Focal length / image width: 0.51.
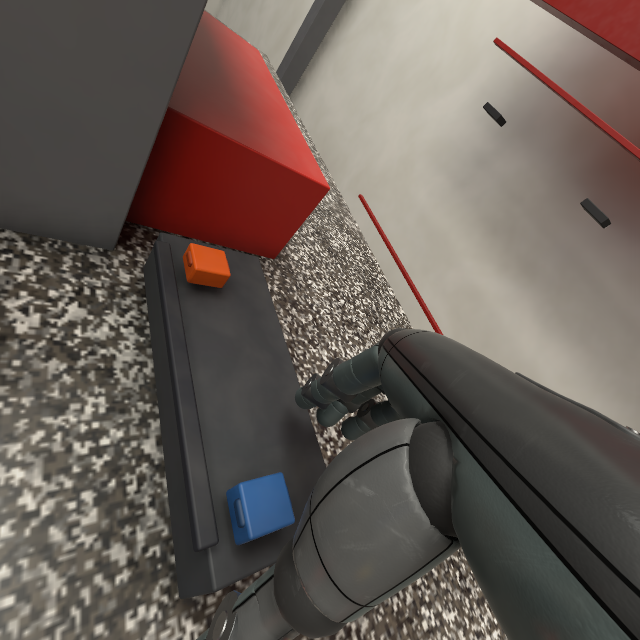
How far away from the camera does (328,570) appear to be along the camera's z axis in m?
0.09

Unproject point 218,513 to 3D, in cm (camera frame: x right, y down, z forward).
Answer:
(-5.8, 11.1, 19.3)

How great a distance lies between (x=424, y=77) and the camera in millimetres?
1873

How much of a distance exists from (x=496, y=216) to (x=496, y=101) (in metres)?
0.55

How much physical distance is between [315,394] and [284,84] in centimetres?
309.4

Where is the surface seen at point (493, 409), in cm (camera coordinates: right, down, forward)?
(3.9, 2.0, 7.6)

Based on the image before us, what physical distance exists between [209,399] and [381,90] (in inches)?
95.44

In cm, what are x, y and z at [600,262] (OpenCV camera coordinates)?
(102.7, -21.1, 123.8)

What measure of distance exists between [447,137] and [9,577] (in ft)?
6.76

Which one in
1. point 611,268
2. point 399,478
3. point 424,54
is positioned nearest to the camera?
point 399,478

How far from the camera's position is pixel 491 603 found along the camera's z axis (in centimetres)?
6.0

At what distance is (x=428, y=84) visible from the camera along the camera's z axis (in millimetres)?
1850

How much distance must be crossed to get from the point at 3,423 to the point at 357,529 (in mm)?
235

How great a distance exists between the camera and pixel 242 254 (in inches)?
13.49

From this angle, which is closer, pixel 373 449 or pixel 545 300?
pixel 373 449

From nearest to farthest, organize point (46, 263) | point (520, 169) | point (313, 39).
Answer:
point (46, 263) < point (520, 169) < point (313, 39)

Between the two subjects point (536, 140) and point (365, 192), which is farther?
point (365, 192)

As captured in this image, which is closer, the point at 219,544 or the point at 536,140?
the point at 219,544

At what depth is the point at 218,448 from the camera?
0.21m

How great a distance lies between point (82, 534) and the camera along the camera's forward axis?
198 millimetres

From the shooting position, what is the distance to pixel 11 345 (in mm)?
229

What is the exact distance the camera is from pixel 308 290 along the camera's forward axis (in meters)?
0.49

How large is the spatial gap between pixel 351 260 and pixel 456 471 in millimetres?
582
